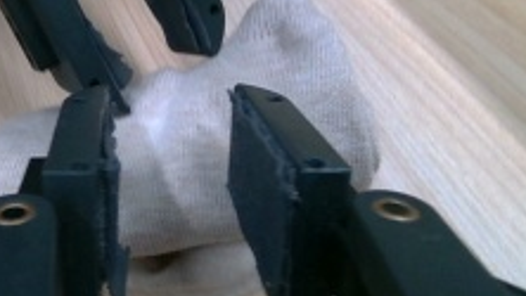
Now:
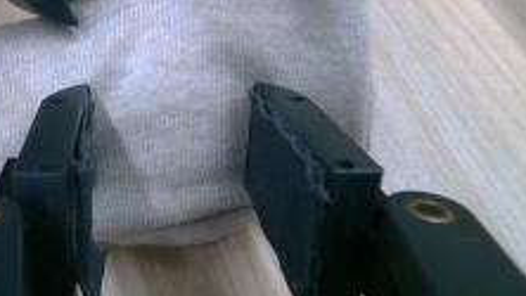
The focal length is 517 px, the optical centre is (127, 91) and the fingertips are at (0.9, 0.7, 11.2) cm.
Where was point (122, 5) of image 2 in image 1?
[148, 84]
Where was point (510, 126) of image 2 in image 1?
[495, 188]
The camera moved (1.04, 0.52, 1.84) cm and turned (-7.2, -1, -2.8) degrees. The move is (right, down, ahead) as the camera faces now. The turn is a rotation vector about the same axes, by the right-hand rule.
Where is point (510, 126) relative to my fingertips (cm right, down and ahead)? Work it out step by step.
Match in image 1: (495, 188)
Lens distortion: small
Without the rotation = (495, 188) rotated by (7.2, 1, 2.8) degrees = (498, 141)
Shift in y = 141 - 126 = 15 px
Pixels from centre = 141 - 91 = 50 px
Depth = (focal length * move down - pixels from centre * move ahead) / shift = (517 * 0.52 - 50 * 1.84) / 15 = (268.84 - 92) / 15 = 176.84 / 15 = 11.8 cm
Right of the camera: about 8.9 cm
Down from the camera: about 0.8 cm
From the fingertips = (right, down, depth) - fingertips = (8.9, 0.8, 11.8) - (0.9, 0.7, 11.2) = (8.0, 0.1, 0.6) cm
Would the fingertips close on that exact spot? no
